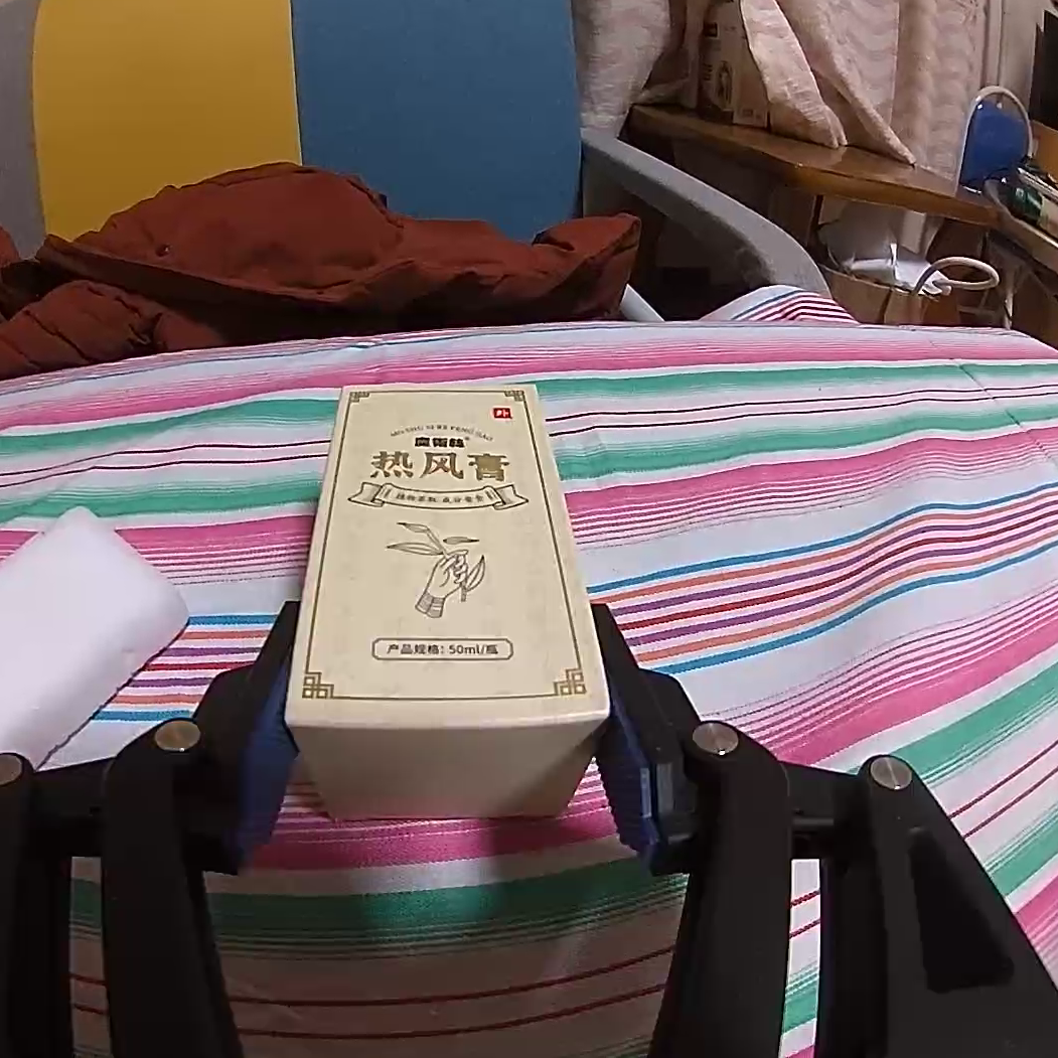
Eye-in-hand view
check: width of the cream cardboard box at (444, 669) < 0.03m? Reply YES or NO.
NO.

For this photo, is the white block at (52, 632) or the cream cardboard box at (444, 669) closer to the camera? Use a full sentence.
Comparing how far the white block at (52, 632) and the cream cardboard box at (444, 669) are from the camera, the nearer is the cream cardboard box.

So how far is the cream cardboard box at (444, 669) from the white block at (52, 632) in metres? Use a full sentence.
The direct distance between the cream cardboard box at (444, 669) and the white block at (52, 632) works out to 0.111m.

